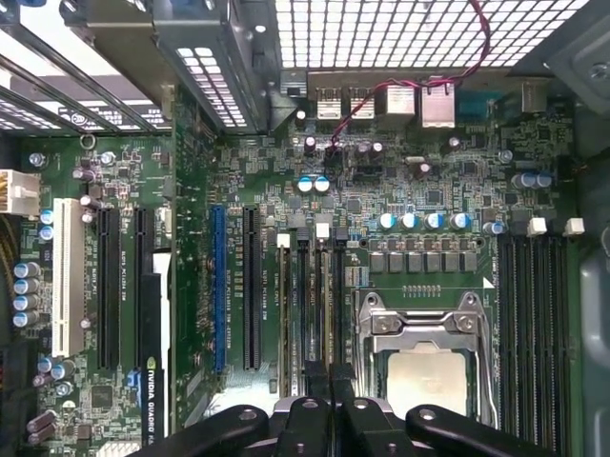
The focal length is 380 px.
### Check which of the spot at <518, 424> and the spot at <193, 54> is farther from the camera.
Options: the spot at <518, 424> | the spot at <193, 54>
the spot at <518, 424>

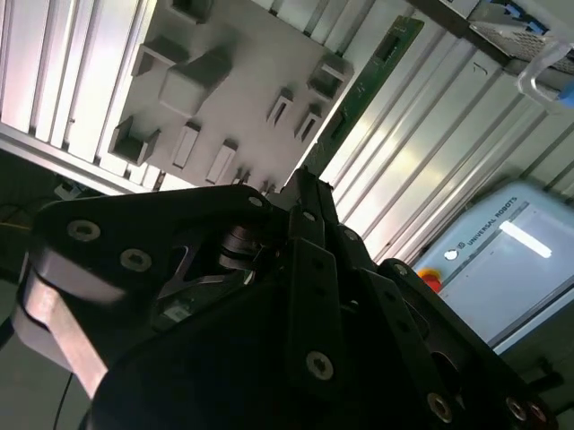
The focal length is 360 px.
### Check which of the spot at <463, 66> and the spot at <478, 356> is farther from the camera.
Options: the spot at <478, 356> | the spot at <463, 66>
the spot at <463, 66>

